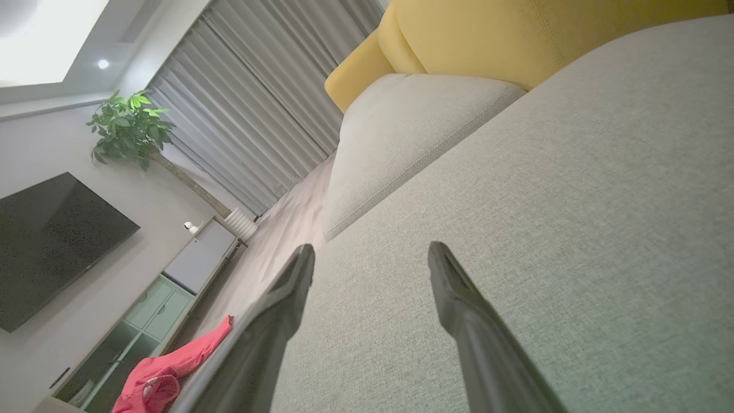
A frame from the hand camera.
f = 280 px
point 61,245 depth (from camera) (m)	1.97
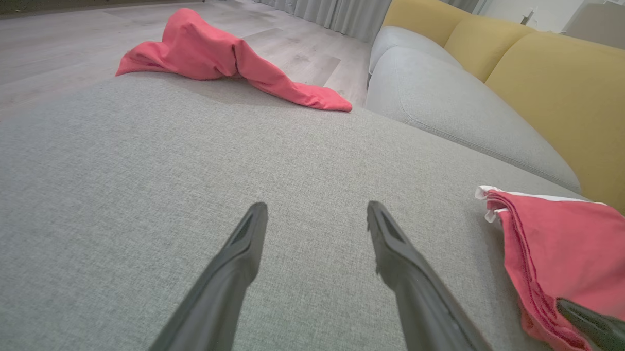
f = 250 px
point 379,27 depth (from camera) (m)	3.29
